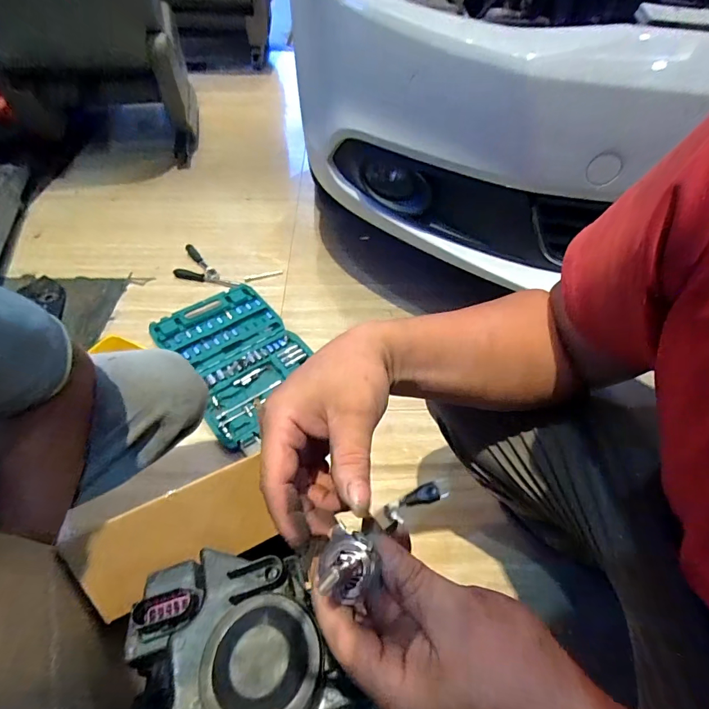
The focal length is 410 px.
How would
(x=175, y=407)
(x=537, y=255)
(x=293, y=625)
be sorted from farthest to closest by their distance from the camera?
(x=537, y=255) > (x=175, y=407) > (x=293, y=625)

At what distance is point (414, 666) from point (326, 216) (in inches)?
48.50

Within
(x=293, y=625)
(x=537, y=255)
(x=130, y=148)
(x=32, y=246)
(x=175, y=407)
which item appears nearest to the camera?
(x=293, y=625)

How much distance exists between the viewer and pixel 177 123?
4.814 ft

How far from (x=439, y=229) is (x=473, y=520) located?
1.719 ft

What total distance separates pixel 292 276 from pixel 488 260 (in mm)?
542

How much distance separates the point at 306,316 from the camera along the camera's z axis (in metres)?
1.002

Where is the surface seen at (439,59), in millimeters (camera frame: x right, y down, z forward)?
(119, -405, 560)

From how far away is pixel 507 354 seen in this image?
33.1 centimetres

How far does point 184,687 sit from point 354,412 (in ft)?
0.772

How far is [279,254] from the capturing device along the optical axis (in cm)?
114.9

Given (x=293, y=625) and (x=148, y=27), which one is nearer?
(x=293, y=625)

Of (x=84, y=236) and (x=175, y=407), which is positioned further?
(x=84, y=236)

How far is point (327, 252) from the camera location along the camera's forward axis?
1158mm

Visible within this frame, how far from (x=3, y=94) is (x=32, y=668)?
5.890 ft

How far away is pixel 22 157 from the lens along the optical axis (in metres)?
1.579

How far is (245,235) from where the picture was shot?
1.216 meters

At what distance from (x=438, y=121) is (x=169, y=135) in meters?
1.334

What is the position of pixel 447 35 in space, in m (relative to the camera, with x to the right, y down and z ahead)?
(0.128, -0.435, 0.555)

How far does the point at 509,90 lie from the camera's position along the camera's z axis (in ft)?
1.780

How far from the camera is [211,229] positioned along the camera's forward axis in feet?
4.040

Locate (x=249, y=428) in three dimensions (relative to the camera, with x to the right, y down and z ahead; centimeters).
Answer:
(-19.3, 13.7, 77.9)
